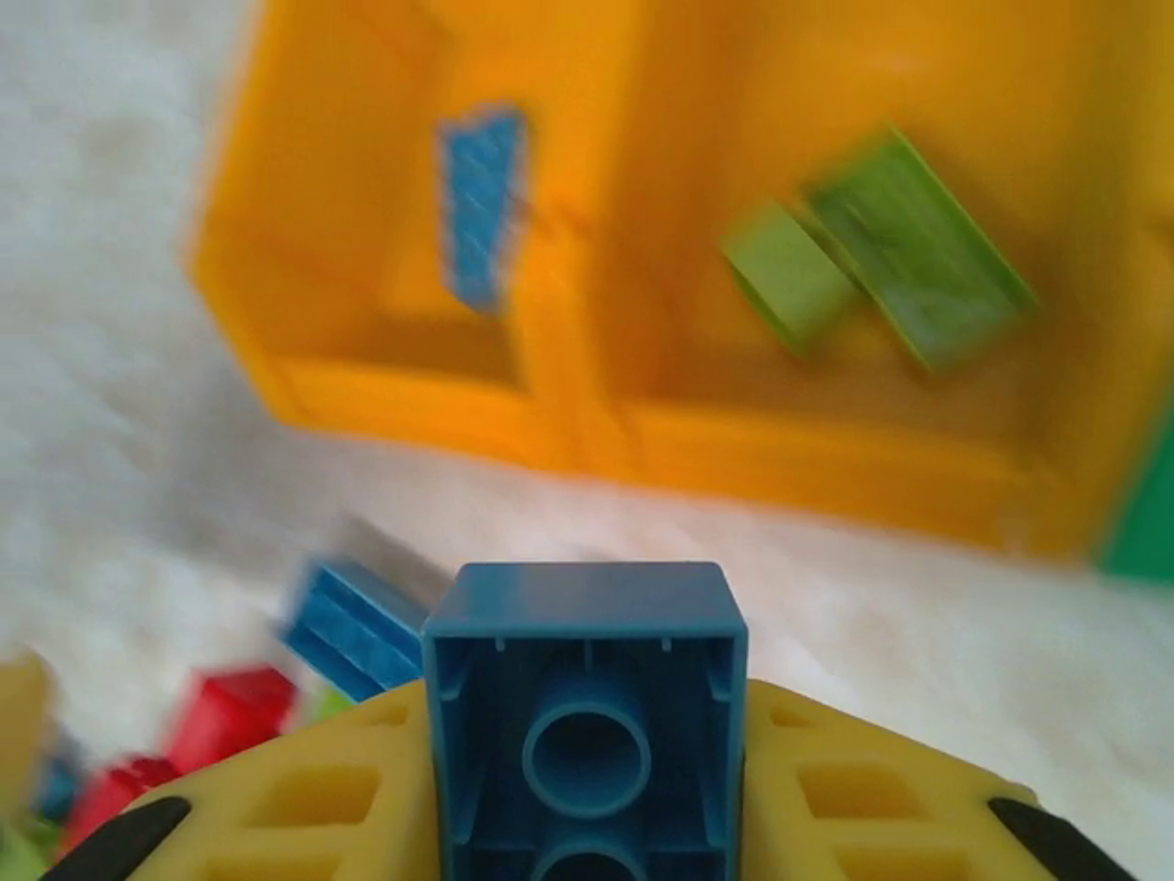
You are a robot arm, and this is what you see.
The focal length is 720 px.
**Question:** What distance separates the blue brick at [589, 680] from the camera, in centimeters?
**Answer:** 7.3 cm

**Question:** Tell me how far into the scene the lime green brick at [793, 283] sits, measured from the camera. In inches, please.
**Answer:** 7.3 in

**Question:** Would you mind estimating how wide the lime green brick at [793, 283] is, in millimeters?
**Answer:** 21 mm

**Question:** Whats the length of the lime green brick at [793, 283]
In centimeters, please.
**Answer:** 3.4 cm

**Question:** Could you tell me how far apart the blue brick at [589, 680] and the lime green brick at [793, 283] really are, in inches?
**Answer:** 5.5 in

